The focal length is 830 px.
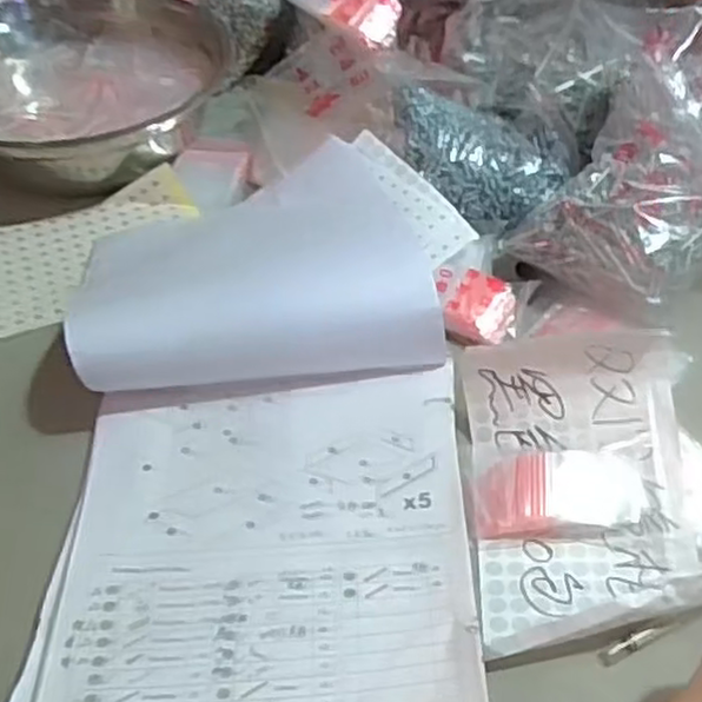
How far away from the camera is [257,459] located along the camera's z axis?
19.26 inches

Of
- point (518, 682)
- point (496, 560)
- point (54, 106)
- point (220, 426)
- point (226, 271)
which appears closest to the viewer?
point (518, 682)

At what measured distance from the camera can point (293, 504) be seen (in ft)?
1.532

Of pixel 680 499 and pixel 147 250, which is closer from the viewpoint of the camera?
pixel 680 499

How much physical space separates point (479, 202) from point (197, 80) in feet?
0.910

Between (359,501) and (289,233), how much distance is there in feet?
0.734

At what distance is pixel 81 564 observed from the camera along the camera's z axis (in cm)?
44.5

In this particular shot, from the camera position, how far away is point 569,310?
1.870 ft

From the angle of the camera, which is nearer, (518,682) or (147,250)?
(518,682)

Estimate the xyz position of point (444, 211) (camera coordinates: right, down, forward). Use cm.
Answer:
(6.9, -9.7, 59.8)

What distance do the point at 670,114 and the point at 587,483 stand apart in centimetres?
29.9

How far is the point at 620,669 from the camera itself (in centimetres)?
39.5

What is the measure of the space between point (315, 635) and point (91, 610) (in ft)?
0.366

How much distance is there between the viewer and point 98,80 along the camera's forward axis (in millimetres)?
743

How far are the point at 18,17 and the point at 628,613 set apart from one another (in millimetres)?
632

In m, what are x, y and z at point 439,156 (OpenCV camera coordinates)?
(0.067, -0.139, 0.615)

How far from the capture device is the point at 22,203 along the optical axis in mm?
685

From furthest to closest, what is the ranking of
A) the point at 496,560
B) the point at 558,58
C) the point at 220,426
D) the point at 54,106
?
the point at 54,106 > the point at 558,58 > the point at 220,426 > the point at 496,560

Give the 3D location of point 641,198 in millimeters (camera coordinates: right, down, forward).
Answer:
(197, -102, 550)

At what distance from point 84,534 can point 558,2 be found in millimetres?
490

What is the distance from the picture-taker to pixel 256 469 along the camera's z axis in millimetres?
484

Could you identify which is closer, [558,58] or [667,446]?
[667,446]

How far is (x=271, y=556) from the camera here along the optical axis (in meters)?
0.443
